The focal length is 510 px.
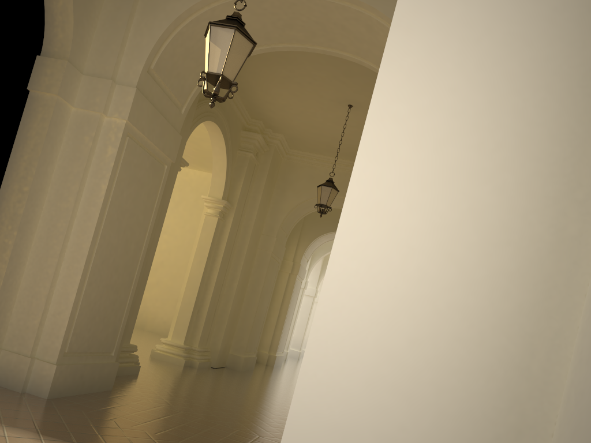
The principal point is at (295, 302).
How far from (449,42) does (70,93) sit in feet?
20.6

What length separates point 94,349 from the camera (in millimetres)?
6949

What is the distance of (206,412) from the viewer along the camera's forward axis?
7.81 meters

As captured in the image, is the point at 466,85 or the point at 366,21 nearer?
the point at 466,85

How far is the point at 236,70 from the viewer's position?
4.45m

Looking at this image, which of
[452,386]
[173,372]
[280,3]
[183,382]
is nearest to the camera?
[452,386]

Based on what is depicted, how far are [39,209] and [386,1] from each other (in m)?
4.87

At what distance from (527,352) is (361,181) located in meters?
0.52

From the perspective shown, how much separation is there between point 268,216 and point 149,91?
8210 mm

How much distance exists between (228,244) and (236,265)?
754mm

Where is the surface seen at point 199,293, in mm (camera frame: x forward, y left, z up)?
(12846, 2442, 209)

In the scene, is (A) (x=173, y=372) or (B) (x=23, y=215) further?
(A) (x=173, y=372)

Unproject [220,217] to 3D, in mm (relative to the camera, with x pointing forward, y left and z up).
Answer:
(12838, 1898, 2158)

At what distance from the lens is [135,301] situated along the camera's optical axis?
9.28 meters

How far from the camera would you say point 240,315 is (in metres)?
14.7

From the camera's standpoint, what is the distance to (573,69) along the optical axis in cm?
112

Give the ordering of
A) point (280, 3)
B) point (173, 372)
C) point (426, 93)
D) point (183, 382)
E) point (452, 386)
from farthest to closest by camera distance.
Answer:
1. point (173, 372)
2. point (183, 382)
3. point (280, 3)
4. point (426, 93)
5. point (452, 386)

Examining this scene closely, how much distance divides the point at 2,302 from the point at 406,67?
6177mm

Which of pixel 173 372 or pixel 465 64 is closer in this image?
pixel 465 64

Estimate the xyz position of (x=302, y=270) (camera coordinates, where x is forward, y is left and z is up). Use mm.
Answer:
(19633, -258, 1215)

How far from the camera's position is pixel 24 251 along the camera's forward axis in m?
6.19

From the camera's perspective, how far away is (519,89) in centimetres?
113

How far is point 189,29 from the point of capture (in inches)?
262
